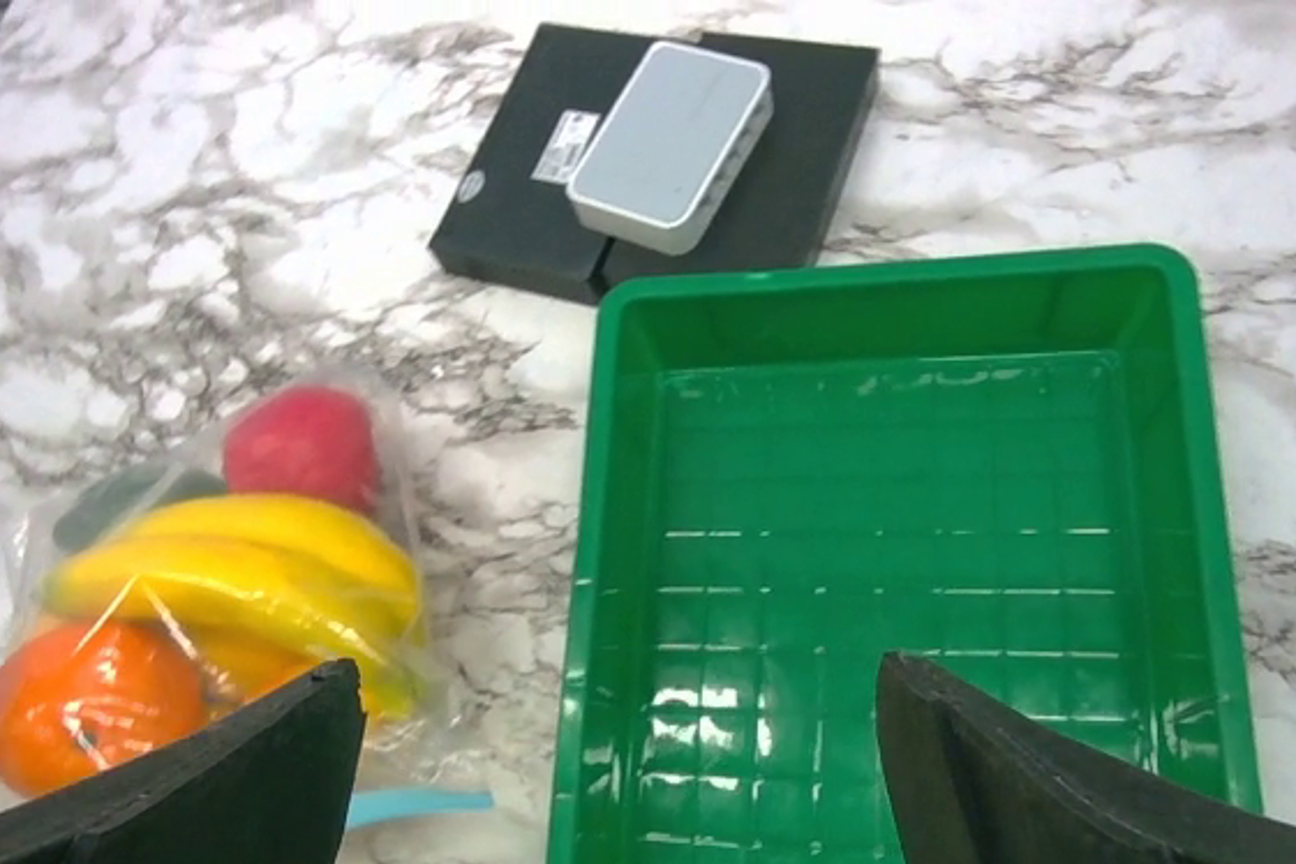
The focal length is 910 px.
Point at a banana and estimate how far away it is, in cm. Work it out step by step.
Location: (289, 599)
Endpoints: (81, 552), (394, 649)
Size in pixels = √((394 - 81)² + (649 - 552)²) = 328 px
Real size ≈ 13.1 cm
Distance = focal length · real size / size in pixels = 910 · 13.1 / 328 = 36.3 cm
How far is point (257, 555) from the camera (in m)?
0.353
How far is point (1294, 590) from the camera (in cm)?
36.9
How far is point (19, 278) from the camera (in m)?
0.592
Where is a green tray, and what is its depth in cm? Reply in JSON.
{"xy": [946, 460], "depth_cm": 41.5}
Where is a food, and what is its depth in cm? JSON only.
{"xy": [84, 698], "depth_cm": 33.2}
